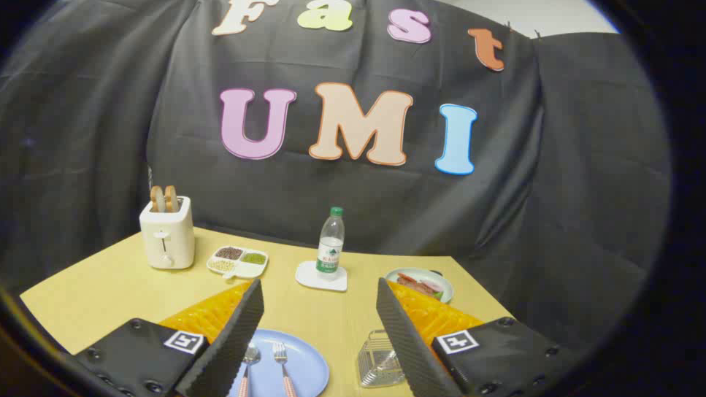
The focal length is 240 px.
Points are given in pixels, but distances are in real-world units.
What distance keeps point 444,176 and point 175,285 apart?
3.029 feet

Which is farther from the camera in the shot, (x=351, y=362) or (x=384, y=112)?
(x=384, y=112)

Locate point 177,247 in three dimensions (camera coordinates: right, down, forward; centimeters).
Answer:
(-41.5, 14.0, 45.0)

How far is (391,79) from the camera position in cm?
75.8

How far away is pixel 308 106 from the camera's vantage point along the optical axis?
76.4cm

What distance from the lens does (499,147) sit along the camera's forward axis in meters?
0.80

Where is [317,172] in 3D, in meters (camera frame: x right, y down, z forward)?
(-0.123, -0.103, 0.816)

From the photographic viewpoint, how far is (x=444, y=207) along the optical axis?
0.86 meters

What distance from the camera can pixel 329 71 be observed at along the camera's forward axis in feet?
2.43

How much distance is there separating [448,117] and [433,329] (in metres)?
0.88

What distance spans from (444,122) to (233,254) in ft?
2.84

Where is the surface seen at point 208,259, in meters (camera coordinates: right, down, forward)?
(-0.402, 0.204, 0.569)

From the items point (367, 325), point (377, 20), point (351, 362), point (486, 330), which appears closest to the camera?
point (486, 330)

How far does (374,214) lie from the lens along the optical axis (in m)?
0.86

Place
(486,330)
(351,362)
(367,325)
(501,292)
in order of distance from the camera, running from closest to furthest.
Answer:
(486,330) → (351,362) → (367,325) → (501,292)

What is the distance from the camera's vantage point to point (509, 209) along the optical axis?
2.772 ft

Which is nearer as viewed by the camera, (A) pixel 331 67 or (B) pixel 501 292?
(A) pixel 331 67

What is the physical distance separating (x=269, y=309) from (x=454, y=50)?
118.0cm

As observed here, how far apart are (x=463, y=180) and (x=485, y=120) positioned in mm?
300

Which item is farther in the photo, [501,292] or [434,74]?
[501,292]

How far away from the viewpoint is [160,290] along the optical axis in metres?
0.37

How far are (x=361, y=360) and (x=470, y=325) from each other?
12.82 inches

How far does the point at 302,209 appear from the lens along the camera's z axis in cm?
84.1
